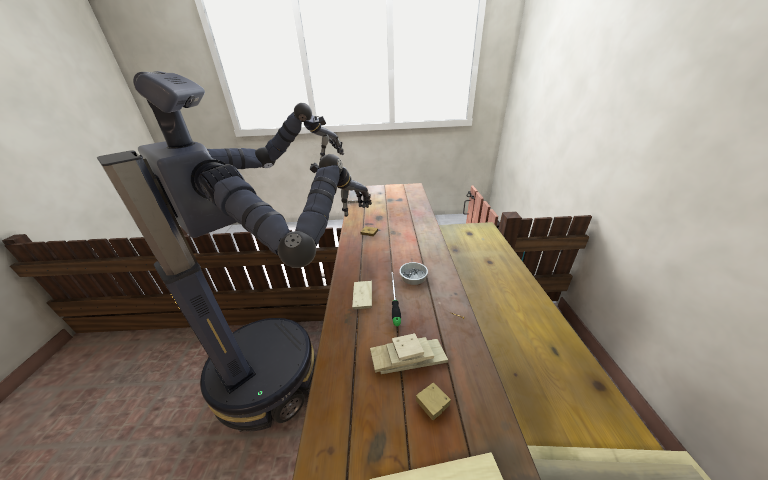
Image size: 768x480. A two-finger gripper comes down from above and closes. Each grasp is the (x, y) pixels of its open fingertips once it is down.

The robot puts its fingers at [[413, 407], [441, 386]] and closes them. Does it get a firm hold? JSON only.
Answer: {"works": true}

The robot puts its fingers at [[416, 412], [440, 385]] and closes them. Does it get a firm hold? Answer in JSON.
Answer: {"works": true}

